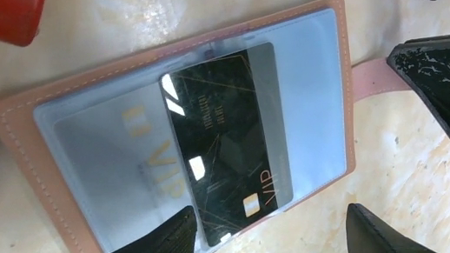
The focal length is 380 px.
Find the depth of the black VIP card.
6.2 in.
